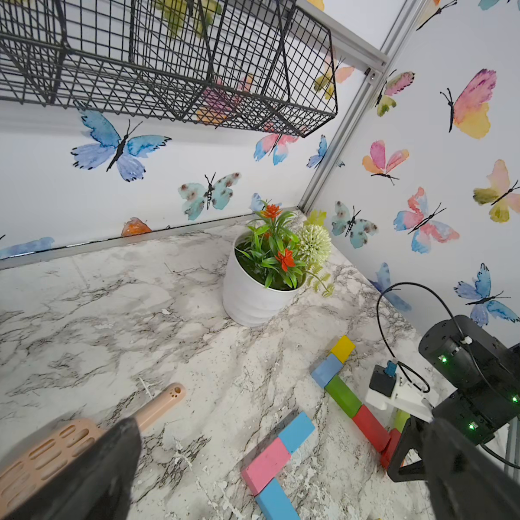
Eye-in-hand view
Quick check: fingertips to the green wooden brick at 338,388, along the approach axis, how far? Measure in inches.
11.1 in
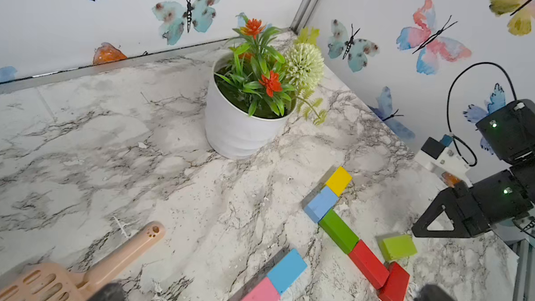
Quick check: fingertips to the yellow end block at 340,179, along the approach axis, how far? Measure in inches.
14.4 in
